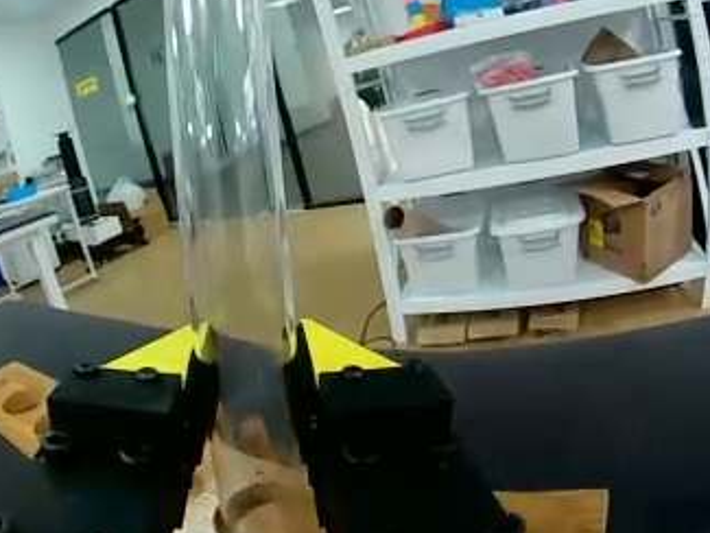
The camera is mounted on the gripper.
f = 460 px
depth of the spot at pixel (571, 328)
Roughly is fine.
139 centimetres
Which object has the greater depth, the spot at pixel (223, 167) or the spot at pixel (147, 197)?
The spot at pixel (147, 197)
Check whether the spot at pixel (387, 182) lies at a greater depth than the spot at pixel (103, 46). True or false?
False
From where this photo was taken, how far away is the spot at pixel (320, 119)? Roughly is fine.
319 centimetres
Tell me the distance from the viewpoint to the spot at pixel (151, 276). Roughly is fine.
282 centimetres
